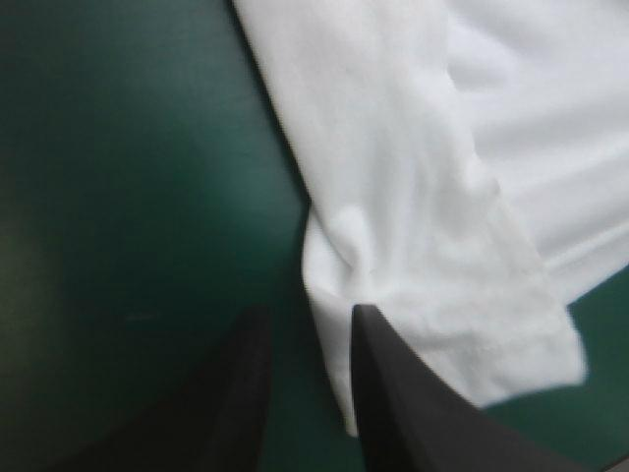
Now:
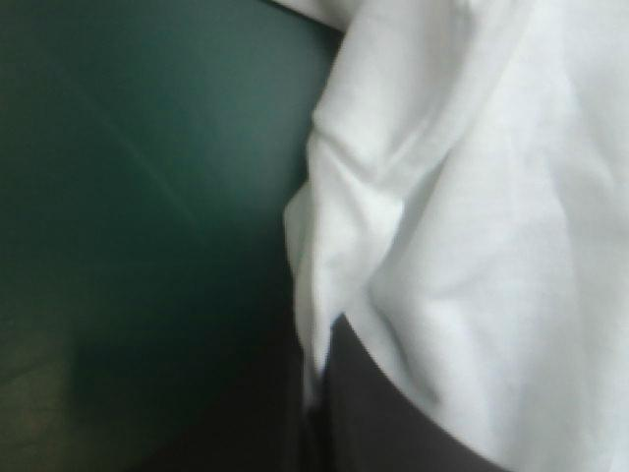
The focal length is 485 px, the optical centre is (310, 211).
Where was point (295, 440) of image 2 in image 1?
on the gripper
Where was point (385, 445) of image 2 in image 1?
on the gripper
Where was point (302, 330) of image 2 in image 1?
on the gripper
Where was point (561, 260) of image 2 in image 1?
out of view
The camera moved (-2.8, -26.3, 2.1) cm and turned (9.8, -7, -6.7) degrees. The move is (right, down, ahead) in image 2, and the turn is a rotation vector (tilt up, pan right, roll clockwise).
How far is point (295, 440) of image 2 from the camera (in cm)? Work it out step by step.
In image 1: it moves with the camera, so can't triangulate
Estimated depth ≈ 6.5 cm
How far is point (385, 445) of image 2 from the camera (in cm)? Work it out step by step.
In image 1: it moves with the camera, so can't triangulate
Estimated depth ≈ 6.3 cm
